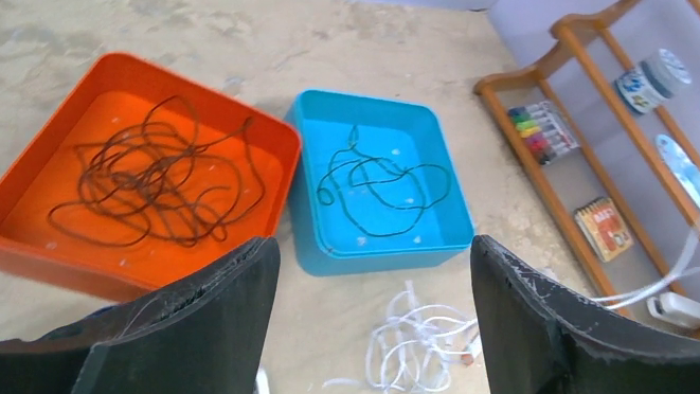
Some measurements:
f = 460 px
How far forward of the tool tip is the blue tray seen at column 360, row 236, along the tool axis (metres)? Format: JSON
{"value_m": 0.194}
What's the along-axis gap between the gripper tips and the orange tray seen at column 126, row 85 (metres)? Format: JSON
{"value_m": 0.259}
I'm aiming for the blue tray seen at column 360, row 236: left or right from here? Format: JSON
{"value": "left"}
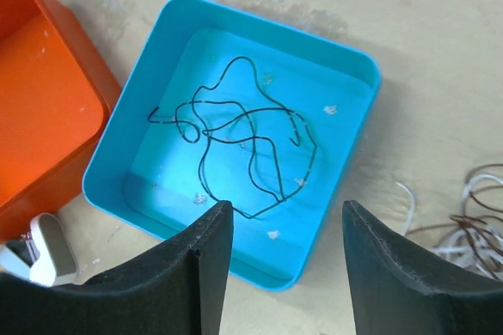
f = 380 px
How far forward of the tool tip is the blue tray seen at column 218, row 49, along the tool axis (metres)? Format: JSON
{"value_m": 0.220}
What's the along-axis gap between the gripper tips and the orange tray seen at column 19, row 86 (metres)? Format: JSON
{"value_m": 0.215}
I'm aiming for the blue tray seen at column 218, row 49: left or right from here? Format: JSON
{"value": "left"}
